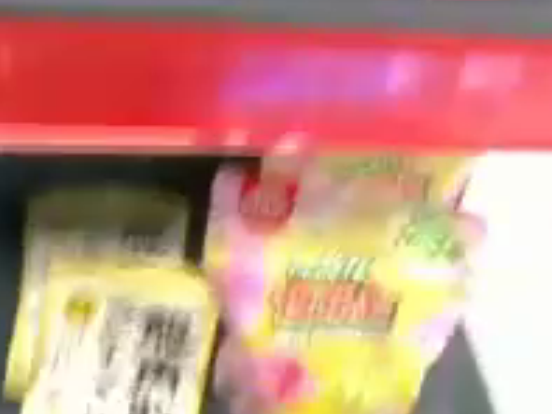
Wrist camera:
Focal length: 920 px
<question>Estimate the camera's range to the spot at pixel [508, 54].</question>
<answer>31.4 centimeters</answer>
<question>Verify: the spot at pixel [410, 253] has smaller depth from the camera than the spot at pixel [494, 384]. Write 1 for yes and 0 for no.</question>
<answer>1</answer>
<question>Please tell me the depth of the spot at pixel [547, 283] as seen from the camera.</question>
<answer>141.7 centimeters</answer>
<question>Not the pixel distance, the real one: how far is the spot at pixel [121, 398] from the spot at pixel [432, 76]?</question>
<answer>40.3 centimeters</answer>
